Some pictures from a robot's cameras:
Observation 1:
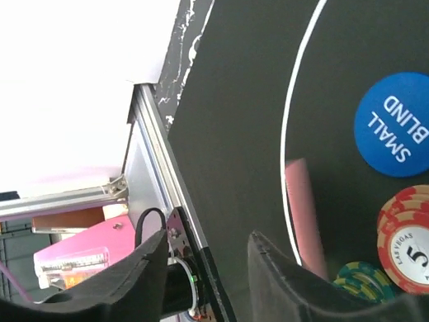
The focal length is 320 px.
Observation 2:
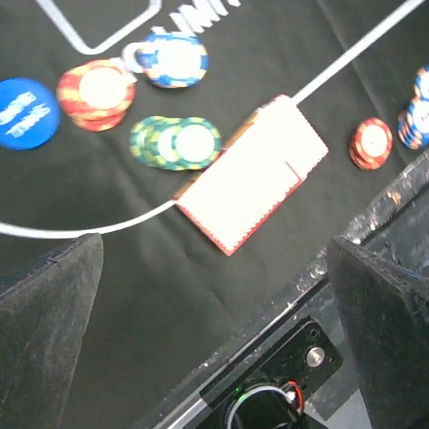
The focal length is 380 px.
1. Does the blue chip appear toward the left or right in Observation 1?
right
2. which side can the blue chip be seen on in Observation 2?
left
